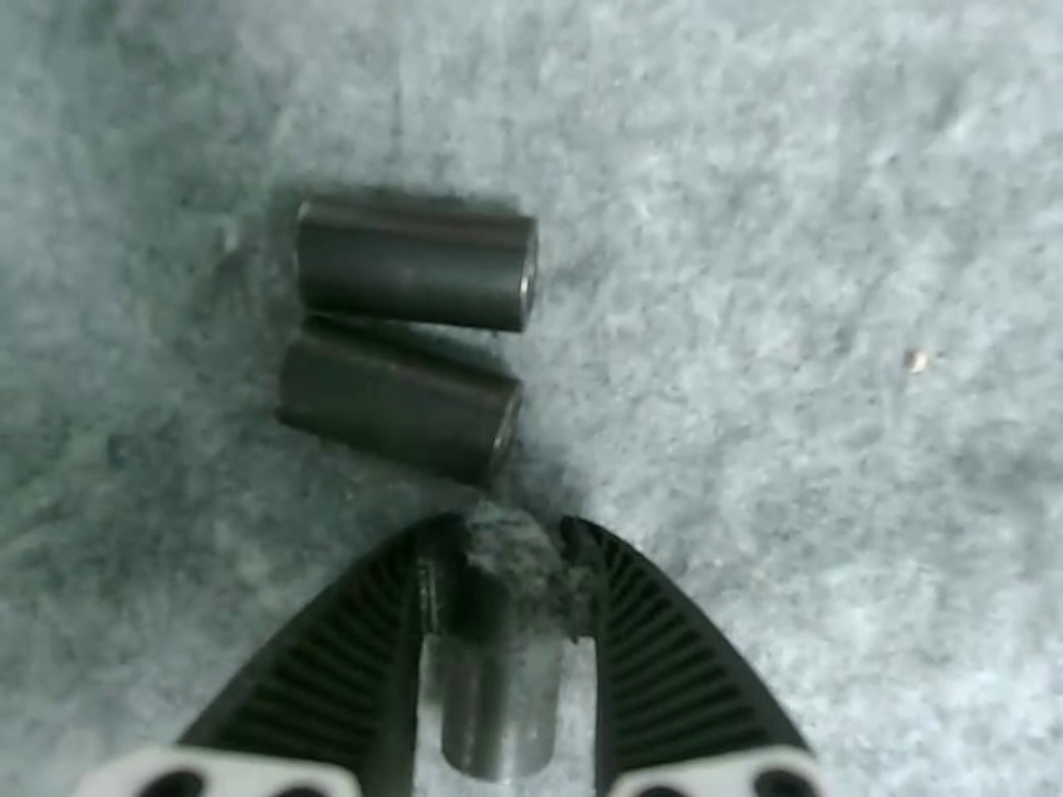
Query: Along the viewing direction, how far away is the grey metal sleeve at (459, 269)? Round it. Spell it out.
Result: Ten centimetres.
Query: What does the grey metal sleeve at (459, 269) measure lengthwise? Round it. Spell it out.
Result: Three centimetres.
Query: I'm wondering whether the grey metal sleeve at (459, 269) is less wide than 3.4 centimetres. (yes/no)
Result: Yes.
